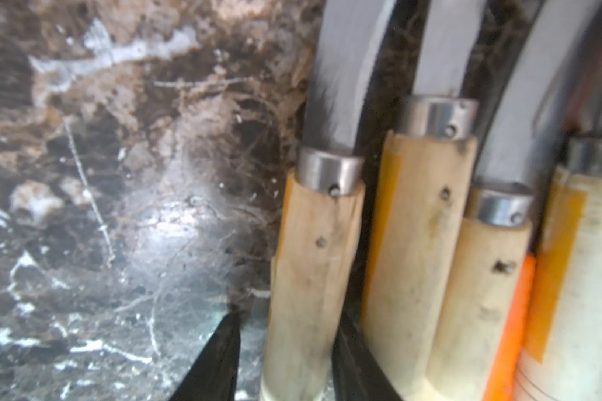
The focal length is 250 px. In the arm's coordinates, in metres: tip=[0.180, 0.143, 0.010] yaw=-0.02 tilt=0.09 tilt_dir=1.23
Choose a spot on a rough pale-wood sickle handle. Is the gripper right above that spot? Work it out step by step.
Rough pale-wood sickle handle: pixel (395, 333)
Spot straight below the gripper: (286, 326)
Offset right in the image: about 0.030 m
Offset up in the image: about 0.021 m, ignoring height (the point only appears below the landing spot because of the viewpoint)
Image right, in the arm's axes = (cos(yaw), sin(yaw)) = (cos(-0.02), sin(-0.02)) = (1.000, -0.020)
Image up, in the arm's axes = (-sin(yaw), cos(yaw)) = (0.020, 1.000)
Move = offset right * image right + offset up * image up = 0.030 * (1.000, -0.020) + 0.021 * (0.020, 1.000) = (0.030, 0.020) m
Target = tip + move = (0.180, 0.143) + (0.030, 0.020) = (0.210, 0.163) m
Length of the move = sqrt(0.030^2 + 0.020^2) = 0.036 m
Lined up (within 0.02 m)? 0.036 >= 0.02, so no
